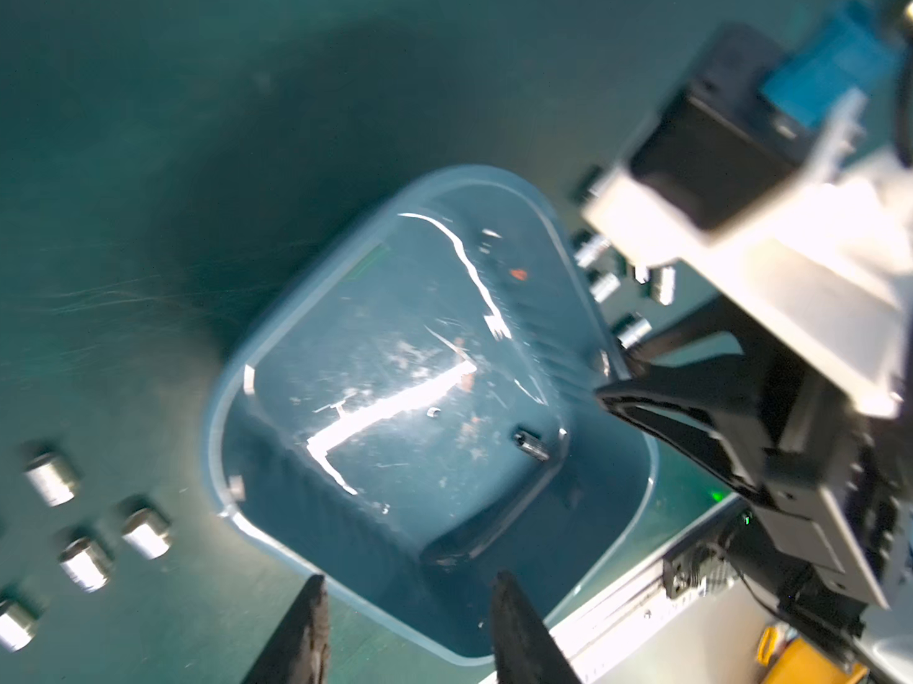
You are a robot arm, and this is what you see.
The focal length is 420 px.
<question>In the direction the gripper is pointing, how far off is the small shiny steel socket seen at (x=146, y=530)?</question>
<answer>7.6 centimeters.</answer>
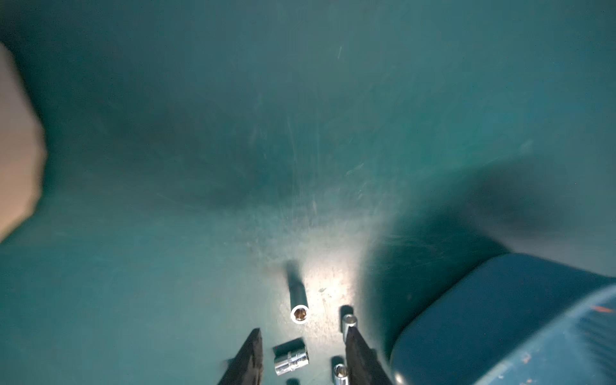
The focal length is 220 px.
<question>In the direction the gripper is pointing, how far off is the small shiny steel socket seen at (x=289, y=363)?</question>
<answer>3.2 centimeters.</answer>
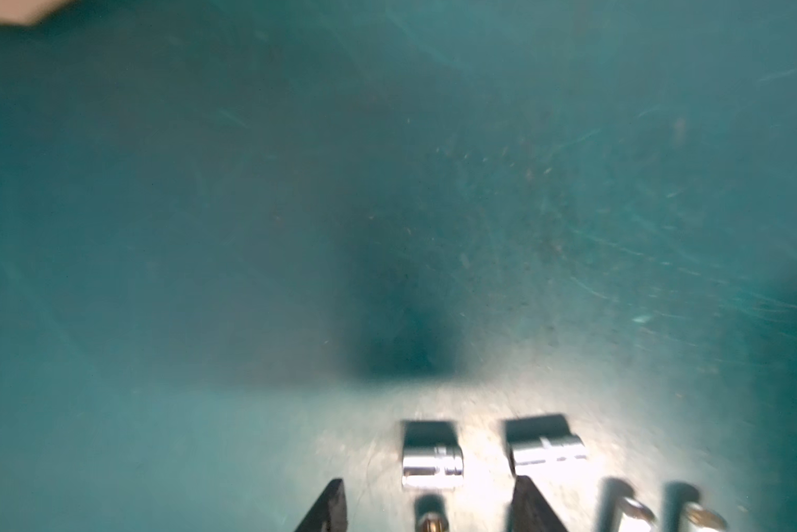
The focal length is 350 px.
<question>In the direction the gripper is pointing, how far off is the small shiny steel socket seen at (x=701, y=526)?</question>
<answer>1.3 centimeters.</answer>
